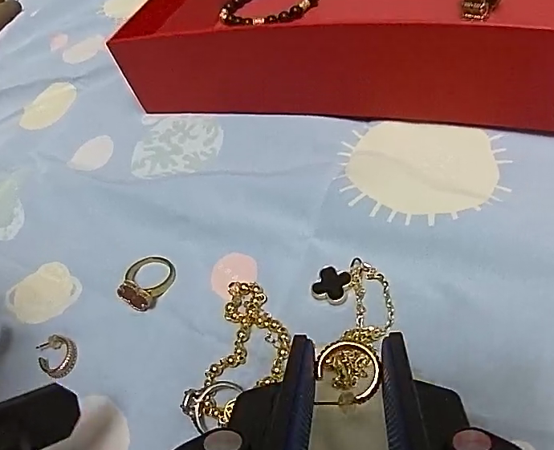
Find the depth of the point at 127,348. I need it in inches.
It's 6.8 inches away.

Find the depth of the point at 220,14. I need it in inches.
It's 11.8 inches away.

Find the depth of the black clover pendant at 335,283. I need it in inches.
It's 6.5 inches away.

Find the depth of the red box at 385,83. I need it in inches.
It's 7.4 inches away.

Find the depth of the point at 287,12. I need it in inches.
It's 10.9 inches away.

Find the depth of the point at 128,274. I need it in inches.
It's 7.7 inches away.

